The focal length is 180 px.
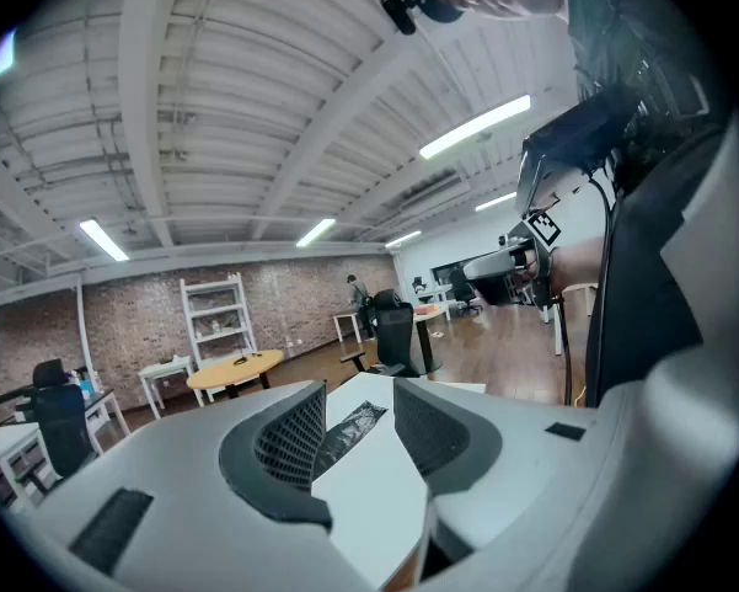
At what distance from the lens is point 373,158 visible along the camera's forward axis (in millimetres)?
2344

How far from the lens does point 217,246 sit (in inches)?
106.29

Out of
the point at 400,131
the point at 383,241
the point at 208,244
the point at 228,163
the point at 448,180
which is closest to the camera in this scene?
the point at 228,163

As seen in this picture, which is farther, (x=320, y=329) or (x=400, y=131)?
(x=320, y=329)

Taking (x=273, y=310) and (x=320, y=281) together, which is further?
(x=320, y=281)

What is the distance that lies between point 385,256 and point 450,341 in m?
3.757

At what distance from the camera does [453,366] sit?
231.0 cm

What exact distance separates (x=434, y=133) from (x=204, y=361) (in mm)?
5221

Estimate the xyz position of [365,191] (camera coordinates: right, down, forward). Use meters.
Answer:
(-0.051, -2.031, 3.292)

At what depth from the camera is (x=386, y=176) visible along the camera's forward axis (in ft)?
9.631

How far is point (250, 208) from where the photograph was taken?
2.608m

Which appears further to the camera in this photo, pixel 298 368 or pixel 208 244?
pixel 298 368

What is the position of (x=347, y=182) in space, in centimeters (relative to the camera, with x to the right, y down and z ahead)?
(-35.7, -192.8, 282.3)

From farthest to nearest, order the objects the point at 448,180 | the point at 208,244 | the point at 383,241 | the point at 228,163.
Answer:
the point at 383,241 > the point at 448,180 > the point at 208,244 > the point at 228,163

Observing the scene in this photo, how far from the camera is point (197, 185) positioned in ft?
5.152

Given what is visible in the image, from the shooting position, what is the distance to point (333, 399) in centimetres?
76.0

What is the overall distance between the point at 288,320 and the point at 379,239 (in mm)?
3904

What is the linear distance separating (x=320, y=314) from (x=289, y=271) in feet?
4.446

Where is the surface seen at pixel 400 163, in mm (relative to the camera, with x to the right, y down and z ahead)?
(535, -2169, 2619)

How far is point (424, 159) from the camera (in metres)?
2.438

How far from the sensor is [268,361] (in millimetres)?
1623

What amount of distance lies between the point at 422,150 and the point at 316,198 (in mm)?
2171

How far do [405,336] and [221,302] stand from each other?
3.536 metres
